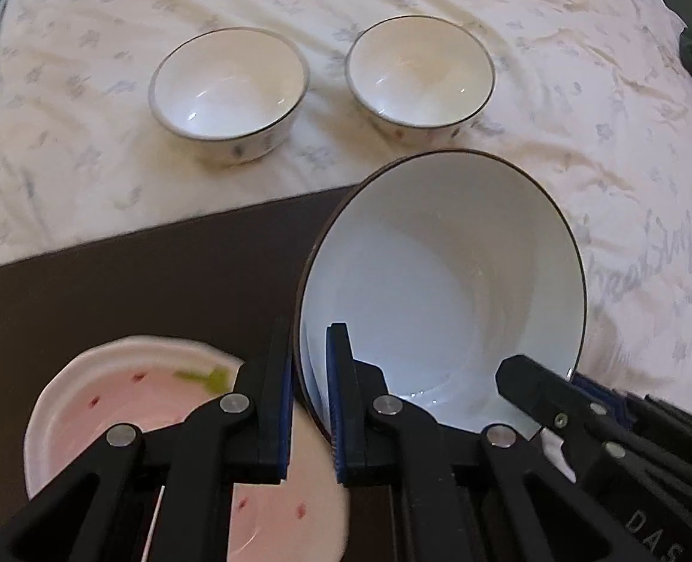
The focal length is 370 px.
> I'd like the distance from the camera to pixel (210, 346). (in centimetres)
22.7
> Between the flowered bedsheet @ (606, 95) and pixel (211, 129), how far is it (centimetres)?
43.4
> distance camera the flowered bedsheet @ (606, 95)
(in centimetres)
31.4
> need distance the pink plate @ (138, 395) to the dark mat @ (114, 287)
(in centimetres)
8.5
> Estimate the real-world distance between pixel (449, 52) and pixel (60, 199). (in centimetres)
35.0
